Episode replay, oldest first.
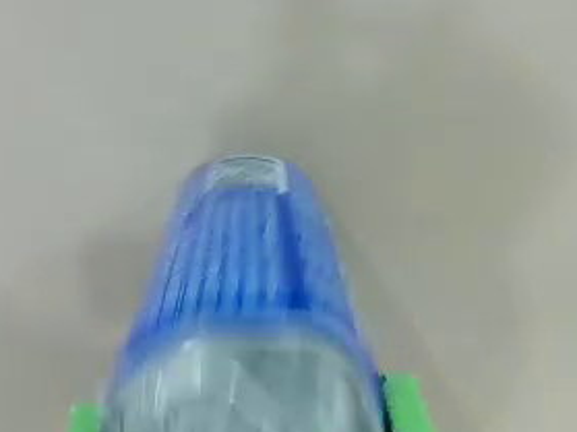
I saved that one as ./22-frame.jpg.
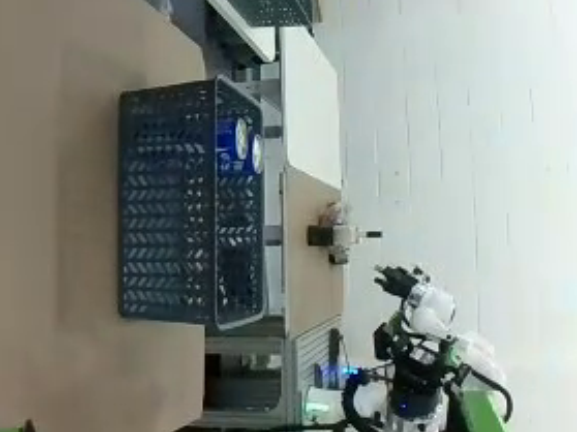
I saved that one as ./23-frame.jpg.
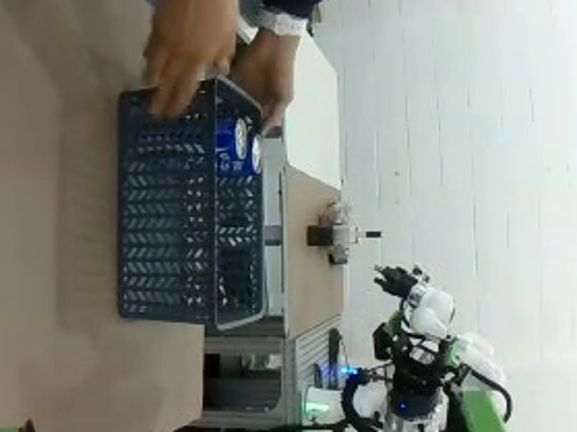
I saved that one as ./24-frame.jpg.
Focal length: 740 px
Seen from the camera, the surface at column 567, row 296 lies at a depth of 4.05 m.
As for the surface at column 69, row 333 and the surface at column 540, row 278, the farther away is the surface at column 540, row 278.
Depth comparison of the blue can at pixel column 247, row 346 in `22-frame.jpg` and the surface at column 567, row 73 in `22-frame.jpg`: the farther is the surface at column 567, row 73 in `22-frame.jpg`.
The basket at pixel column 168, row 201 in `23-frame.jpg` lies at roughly 0.86 m from the camera.
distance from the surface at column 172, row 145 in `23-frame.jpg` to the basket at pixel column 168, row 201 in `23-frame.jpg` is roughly 0.07 m
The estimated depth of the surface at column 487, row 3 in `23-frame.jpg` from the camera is 4.31 m.
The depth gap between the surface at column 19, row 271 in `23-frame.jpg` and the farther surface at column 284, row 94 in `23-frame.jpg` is 2.14 m.
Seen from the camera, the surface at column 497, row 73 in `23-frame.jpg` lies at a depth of 4.27 m.
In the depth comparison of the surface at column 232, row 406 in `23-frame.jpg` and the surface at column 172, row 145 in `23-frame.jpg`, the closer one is the surface at column 172, row 145 in `23-frame.jpg`.
